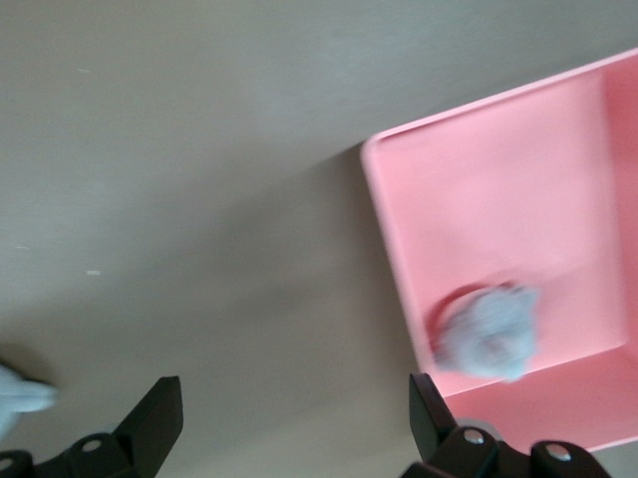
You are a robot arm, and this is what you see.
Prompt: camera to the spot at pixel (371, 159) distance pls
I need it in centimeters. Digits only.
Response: 35.3

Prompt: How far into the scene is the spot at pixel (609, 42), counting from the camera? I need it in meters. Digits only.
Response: 0.329

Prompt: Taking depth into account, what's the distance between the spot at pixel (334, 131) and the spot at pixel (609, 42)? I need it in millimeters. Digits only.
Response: 248

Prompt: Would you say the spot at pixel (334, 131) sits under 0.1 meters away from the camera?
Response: No

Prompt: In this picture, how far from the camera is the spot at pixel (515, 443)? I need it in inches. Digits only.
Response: 14.4

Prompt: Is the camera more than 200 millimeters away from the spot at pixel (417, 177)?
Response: Yes

